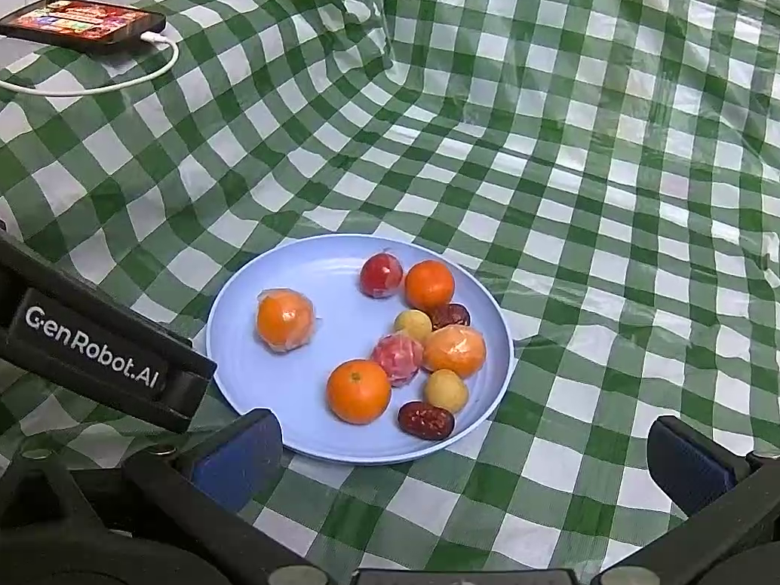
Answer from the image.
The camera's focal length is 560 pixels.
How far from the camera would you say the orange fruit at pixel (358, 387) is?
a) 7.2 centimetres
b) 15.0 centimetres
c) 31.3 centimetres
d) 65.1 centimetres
c
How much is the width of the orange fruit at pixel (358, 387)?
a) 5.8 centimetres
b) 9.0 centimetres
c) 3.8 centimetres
c
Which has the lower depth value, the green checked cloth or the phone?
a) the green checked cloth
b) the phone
b
